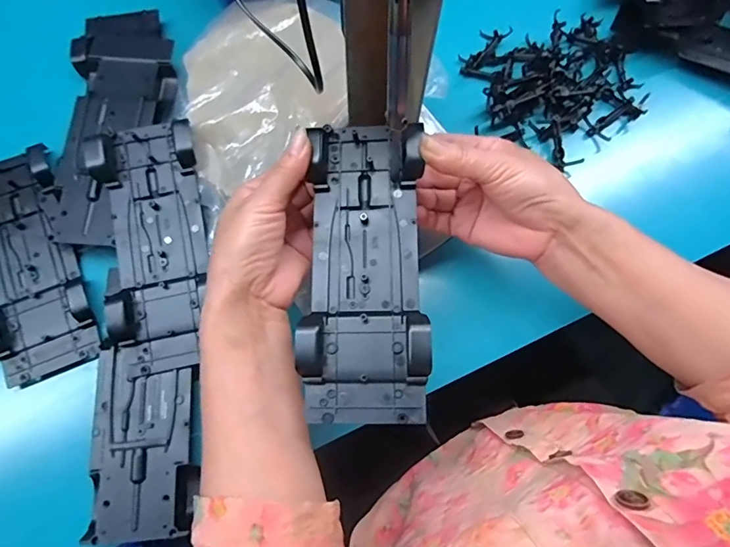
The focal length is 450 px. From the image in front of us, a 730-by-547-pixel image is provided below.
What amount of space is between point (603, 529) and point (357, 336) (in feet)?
0.526

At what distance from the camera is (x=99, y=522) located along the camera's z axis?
30.3 centimetres

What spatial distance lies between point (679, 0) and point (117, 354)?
1.874 feet

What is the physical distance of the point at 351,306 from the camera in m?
0.286

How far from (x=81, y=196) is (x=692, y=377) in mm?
473

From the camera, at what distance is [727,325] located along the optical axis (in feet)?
0.927

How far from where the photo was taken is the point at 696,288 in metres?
0.293

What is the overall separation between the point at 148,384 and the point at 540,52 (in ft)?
1.419

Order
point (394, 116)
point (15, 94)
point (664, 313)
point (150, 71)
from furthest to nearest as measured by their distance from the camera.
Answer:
1. point (15, 94)
2. point (150, 71)
3. point (664, 313)
4. point (394, 116)

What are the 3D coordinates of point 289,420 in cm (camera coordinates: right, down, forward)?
(-4.6, 9.0, 27.6)

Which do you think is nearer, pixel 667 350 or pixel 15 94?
pixel 667 350

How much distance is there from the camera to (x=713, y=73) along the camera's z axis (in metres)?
0.420

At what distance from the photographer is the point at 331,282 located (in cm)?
29.1

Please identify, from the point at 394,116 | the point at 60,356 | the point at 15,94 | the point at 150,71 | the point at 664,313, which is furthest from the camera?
the point at 15,94

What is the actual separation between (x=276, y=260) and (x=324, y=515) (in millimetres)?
155

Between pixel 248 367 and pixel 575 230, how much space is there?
0.223m

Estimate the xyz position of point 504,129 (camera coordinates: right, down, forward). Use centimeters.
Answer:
(13.1, -13.5, 42.6)

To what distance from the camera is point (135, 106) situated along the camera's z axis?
1.237 feet

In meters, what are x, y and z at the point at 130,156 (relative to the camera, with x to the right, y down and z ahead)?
(-0.186, -0.093, 0.360)

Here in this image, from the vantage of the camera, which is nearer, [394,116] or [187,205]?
[394,116]

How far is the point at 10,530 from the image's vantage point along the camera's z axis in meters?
0.341

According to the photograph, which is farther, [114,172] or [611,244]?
[114,172]

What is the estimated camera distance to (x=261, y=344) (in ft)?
0.924
